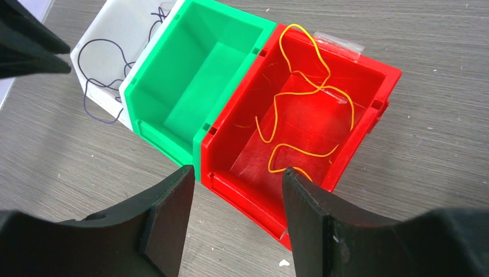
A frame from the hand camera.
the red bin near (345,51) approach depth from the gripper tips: 11.5 centimeters
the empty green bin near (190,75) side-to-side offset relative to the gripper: 6.6 centimeters left
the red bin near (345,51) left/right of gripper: Right
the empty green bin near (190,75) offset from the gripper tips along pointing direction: 20.8 centimeters
